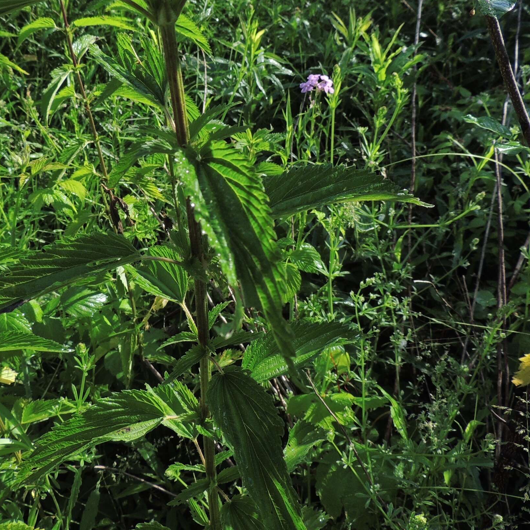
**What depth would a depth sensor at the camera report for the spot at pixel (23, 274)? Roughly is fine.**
17 inches

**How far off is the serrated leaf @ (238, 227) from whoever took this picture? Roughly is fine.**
15 inches

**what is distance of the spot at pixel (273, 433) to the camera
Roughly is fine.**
17 inches

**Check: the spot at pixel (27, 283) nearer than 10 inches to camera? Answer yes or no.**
no

